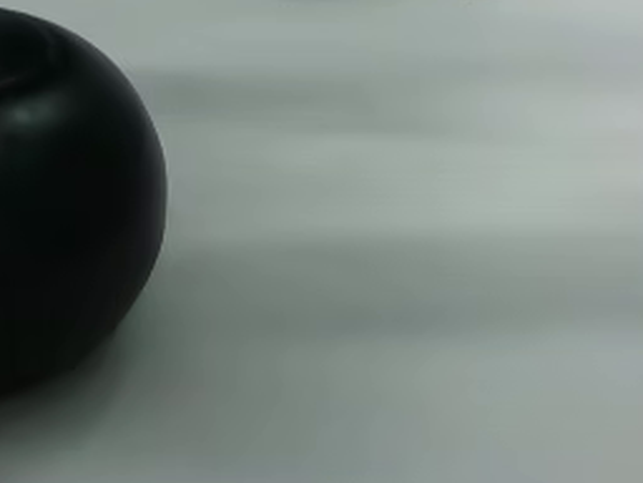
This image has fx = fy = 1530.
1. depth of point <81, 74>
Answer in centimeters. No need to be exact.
40
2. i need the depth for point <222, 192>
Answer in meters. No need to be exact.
0.54
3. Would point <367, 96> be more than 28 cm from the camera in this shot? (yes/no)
yes
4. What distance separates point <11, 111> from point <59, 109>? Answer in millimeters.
14
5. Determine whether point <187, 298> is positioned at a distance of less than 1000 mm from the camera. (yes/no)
yes
